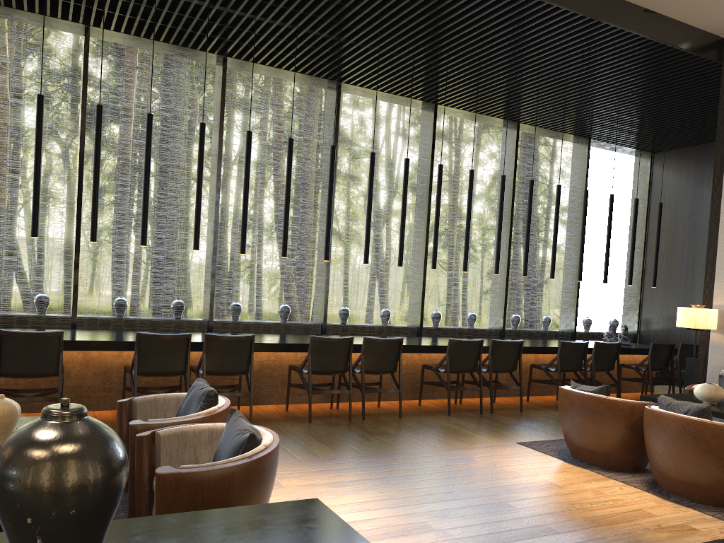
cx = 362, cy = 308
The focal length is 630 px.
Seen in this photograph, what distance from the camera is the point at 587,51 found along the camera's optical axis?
6562 millimetres

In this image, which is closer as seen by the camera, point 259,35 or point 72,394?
point 72,394

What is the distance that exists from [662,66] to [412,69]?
2.77 meters

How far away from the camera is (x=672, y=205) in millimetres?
10492

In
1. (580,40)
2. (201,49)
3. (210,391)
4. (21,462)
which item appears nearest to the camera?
(21,462)

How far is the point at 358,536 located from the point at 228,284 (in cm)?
1931

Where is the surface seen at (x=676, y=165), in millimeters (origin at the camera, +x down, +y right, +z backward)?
(-2392, 5250, -10433)

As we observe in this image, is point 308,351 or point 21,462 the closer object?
point 21,462

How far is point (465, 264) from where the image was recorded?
7746mm

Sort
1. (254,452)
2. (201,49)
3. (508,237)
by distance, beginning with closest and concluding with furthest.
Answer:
(254,452) → (201,49) → (508,237)

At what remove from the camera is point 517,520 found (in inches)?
147

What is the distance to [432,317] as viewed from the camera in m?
9.18

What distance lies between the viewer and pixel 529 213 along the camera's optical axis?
26.8 ft

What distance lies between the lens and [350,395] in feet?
20.3

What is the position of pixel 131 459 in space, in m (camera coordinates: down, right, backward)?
(0.79, -1.20, -3.26)

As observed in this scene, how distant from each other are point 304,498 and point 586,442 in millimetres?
2418

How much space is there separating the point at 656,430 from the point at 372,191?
3989mm

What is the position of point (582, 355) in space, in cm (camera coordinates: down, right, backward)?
(57, 272, -770)

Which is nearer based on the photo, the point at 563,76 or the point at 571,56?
the point at 571,56

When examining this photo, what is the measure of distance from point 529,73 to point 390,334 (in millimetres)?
3756

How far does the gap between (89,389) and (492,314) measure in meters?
5.89

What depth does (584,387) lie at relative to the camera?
5062 mm

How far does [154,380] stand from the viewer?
20.1ft
